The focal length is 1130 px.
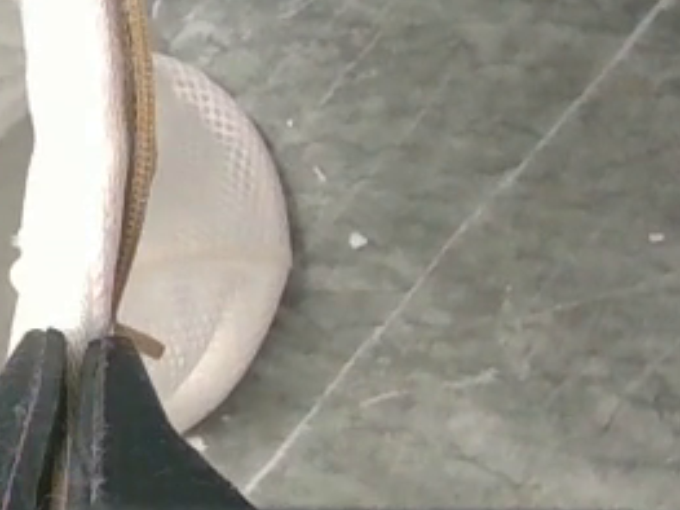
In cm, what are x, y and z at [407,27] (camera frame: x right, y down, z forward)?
(2.3, -8.5, 42.6)

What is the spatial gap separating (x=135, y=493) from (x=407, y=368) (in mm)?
312

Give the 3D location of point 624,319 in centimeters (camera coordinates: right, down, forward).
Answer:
(8.8, 2.0, 38.0)

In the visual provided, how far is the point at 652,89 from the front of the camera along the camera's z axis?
0.40 m

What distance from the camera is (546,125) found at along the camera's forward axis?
40.3cm

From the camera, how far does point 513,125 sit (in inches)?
15.97

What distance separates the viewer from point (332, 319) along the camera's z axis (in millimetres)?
408

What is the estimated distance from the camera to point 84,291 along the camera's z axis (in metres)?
0.14

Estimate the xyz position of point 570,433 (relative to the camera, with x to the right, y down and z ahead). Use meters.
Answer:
(0.070, 0.056, 0.377)

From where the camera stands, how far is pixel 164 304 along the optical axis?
15.28 inches

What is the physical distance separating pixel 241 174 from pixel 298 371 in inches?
2.88

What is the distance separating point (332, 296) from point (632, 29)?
13.6 cm

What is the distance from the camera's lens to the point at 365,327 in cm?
40.4

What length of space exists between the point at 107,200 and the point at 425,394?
26.4 centimetres

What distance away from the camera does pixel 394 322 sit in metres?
0.40

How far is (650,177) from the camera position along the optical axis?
0.39 meters

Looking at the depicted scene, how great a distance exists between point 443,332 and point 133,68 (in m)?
0.26
